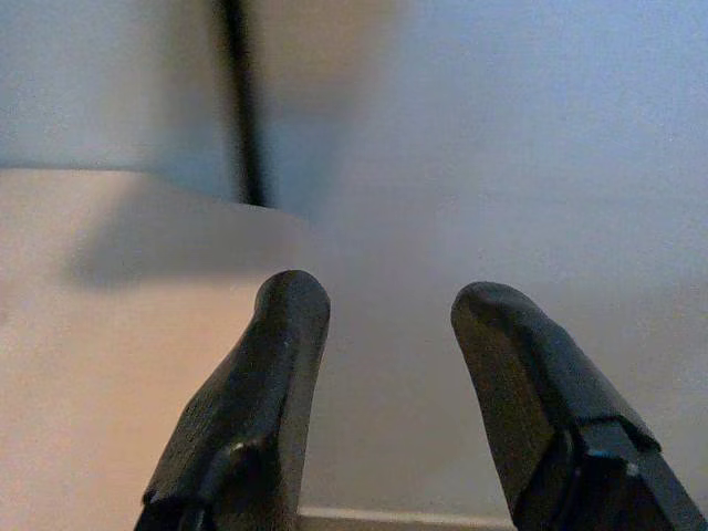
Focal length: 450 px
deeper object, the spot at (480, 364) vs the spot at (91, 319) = the spot at (91, 319)
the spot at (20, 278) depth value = 8.9 inches
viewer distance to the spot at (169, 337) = 7.7 inches
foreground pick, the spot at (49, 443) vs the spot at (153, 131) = the spot at (49, 443)
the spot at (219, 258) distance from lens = 9.7 inches
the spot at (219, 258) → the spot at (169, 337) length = 2.4 inches
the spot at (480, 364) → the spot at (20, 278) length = 9.5 inches
